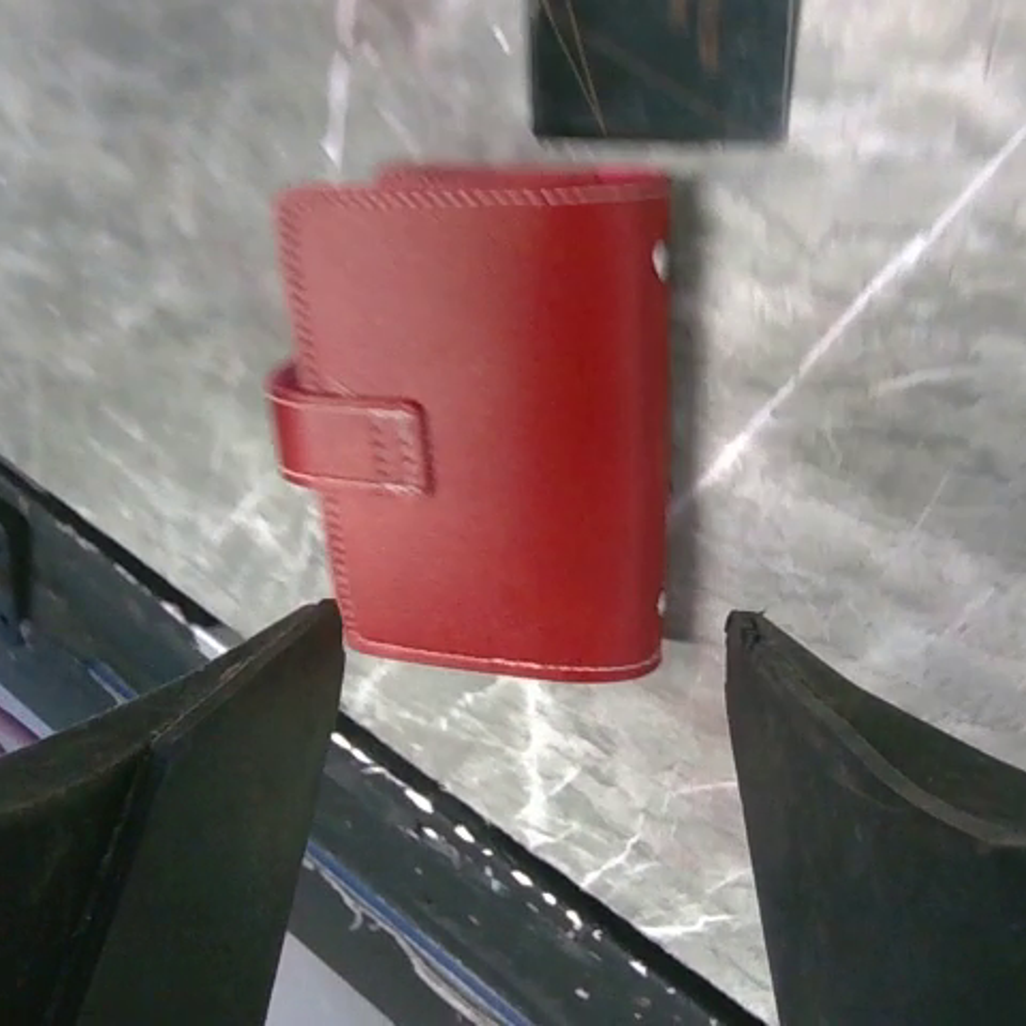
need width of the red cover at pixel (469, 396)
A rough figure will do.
roughly 84 mm
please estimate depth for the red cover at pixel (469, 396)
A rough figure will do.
roughly 184 mm
